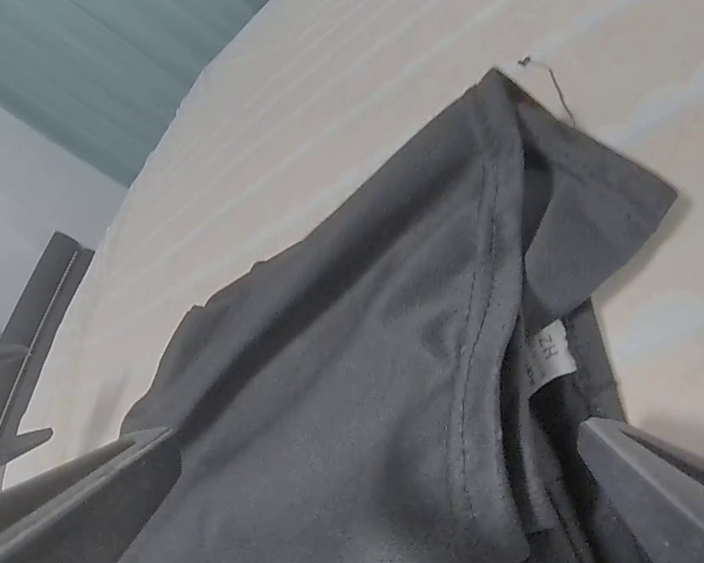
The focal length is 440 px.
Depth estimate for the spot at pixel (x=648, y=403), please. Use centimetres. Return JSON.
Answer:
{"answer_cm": 10.5}
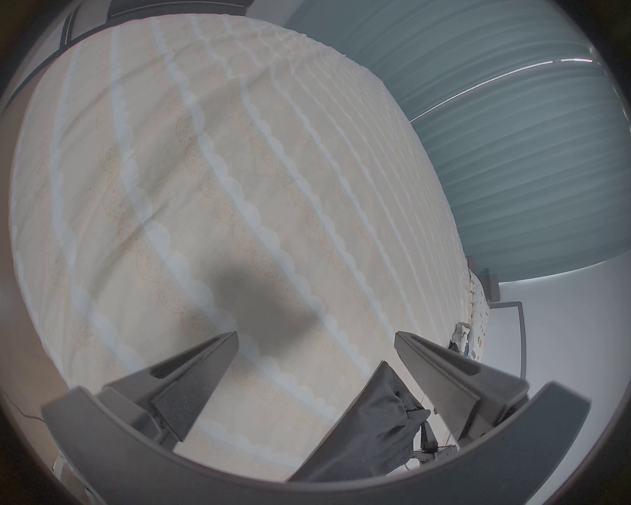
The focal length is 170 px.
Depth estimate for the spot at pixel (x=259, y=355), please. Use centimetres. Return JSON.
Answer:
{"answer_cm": 13.2}
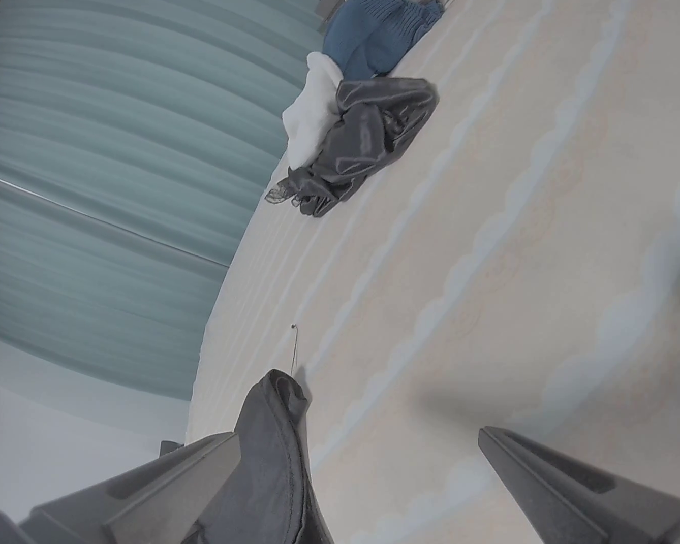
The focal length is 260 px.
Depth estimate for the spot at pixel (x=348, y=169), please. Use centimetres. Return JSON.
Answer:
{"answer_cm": 27.8}
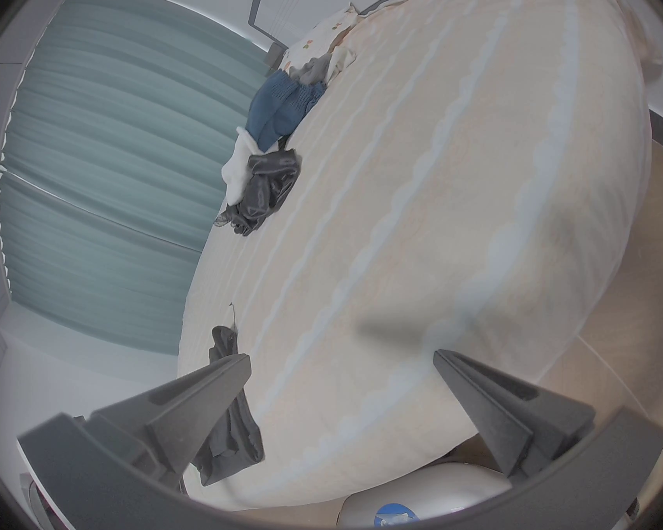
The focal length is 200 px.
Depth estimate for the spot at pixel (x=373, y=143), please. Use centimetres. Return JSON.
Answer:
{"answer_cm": 18.0}
